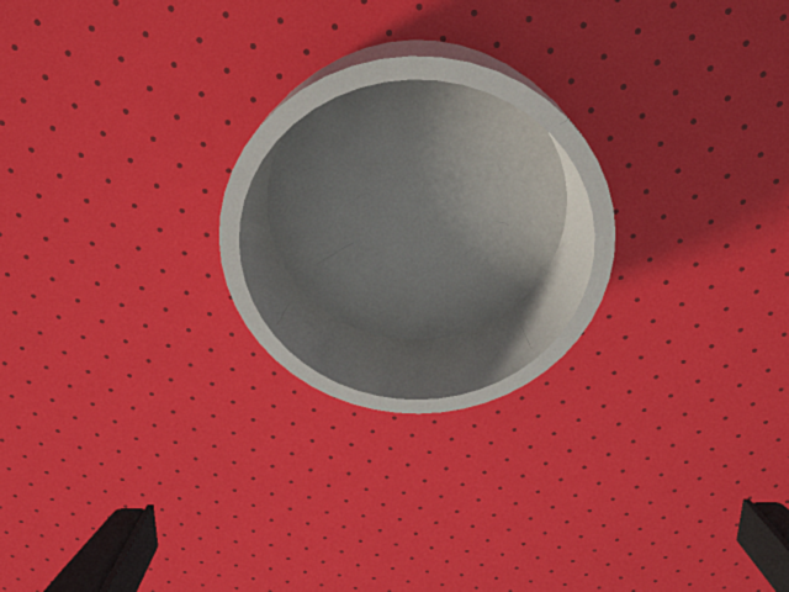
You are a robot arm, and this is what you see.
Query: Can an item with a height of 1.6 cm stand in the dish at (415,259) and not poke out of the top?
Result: Yes.
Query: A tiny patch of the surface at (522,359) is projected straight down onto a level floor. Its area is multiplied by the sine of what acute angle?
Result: 2°.
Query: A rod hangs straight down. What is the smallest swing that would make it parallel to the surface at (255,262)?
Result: 3°.
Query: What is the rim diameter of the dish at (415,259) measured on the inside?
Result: 8.0 cm.
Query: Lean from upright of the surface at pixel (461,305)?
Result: 90°.
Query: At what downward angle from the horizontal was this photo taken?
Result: 60°.
